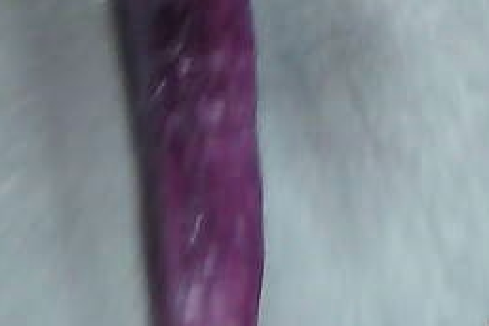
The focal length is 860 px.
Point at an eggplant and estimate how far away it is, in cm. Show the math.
Position in the image: (198, 197)
Endpoints: (143, 224), (260, 212)
Apparent size = sqrt((260 - 143)^2 + (224 - 212)^2) = 118 px
True size: about 3.8 cm
Depth = focal length * true size / apparent size = 860 * 3.8 / 118 = 27.7 cm
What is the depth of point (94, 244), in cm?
28.0
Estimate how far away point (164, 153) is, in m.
0.254
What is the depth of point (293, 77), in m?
0.292
